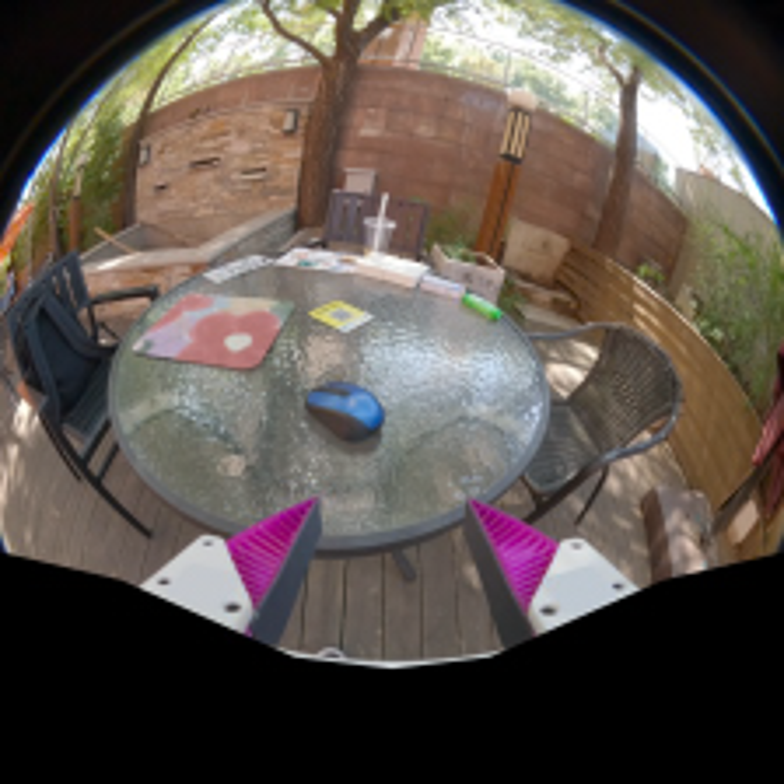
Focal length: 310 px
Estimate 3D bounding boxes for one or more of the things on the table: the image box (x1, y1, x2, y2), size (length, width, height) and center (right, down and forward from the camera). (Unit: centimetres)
1. blue computer mouse: [304, 382, 385, 441], [8.1, 4.9, 3.2], [-5.2, 2.3, 33.3] cm

